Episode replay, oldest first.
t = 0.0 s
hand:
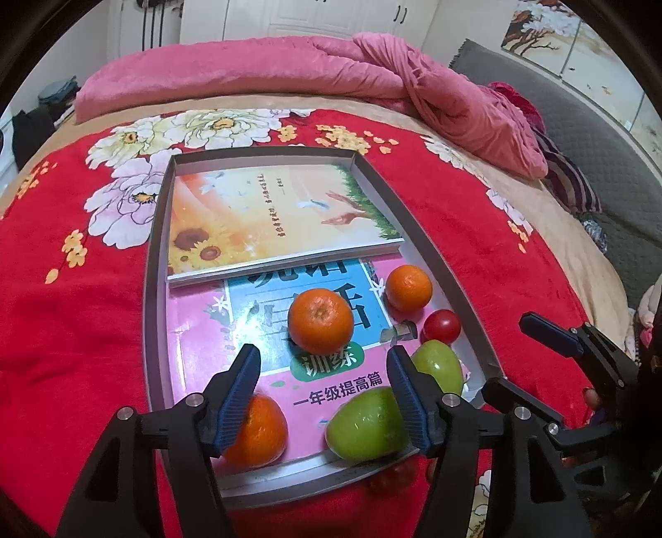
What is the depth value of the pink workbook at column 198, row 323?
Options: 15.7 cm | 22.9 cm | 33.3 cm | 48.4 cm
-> 15.7 cm
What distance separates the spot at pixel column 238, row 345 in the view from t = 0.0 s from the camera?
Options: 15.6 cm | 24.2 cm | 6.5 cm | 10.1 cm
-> 15.6 cm
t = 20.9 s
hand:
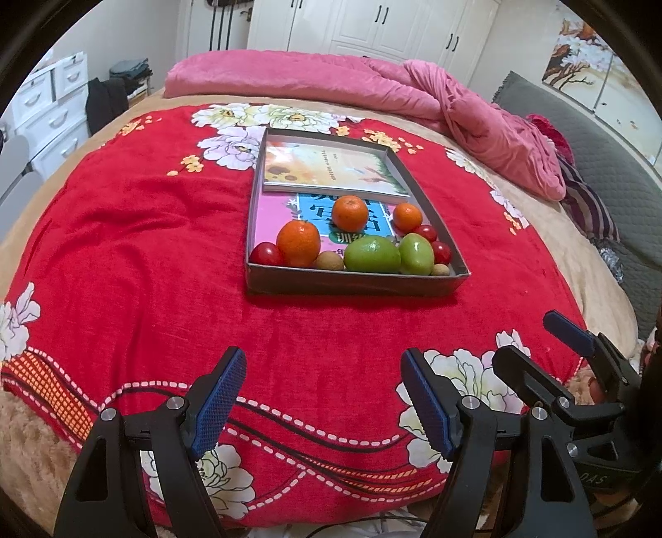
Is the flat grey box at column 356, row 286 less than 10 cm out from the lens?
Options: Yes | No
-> No
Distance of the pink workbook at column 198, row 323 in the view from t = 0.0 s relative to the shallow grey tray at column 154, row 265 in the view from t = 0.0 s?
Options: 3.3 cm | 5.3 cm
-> 5.3 cm
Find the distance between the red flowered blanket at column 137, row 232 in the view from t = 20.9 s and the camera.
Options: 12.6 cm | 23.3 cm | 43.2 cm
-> 23.3 cm
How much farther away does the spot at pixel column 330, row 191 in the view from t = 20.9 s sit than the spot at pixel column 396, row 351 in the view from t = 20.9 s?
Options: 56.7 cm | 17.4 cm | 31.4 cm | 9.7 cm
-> 9.7 cm
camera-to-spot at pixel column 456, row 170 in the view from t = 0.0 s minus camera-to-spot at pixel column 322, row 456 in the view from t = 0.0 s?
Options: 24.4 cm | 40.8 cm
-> 24.4 cm
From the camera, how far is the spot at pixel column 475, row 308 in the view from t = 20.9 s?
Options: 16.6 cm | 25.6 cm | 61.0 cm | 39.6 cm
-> 25.6 cm
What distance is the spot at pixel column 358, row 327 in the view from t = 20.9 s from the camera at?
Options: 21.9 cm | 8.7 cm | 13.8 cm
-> 21.9 cm
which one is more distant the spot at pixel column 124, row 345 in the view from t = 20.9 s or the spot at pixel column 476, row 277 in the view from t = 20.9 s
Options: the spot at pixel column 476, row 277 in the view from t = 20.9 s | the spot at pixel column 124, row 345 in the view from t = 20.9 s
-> the spot at pixel column 476, row 277 in the view from t = 20.9 s
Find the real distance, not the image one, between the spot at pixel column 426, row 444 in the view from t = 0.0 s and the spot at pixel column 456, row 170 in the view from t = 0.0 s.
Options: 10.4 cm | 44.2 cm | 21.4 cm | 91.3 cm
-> 44.2 cm
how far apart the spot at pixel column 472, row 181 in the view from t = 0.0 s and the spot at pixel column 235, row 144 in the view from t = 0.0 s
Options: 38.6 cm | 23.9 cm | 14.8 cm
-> 38.6 cm
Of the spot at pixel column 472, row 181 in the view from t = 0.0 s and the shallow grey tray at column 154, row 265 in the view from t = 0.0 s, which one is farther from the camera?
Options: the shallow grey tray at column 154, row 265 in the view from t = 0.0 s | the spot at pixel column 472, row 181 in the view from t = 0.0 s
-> the spot at pixel column 472, row 181 in the view from t = 0.0 s
